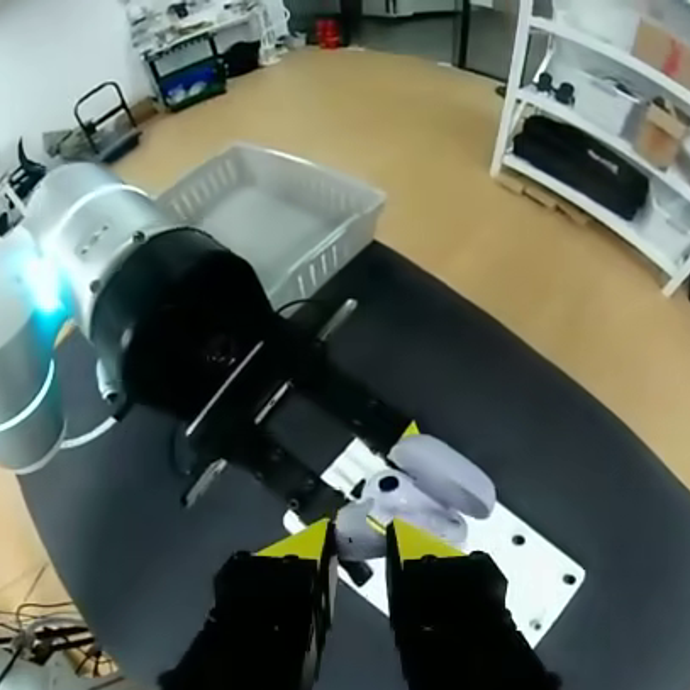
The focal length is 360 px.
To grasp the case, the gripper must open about 2.0 cm.
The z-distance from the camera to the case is 13.6 cm.
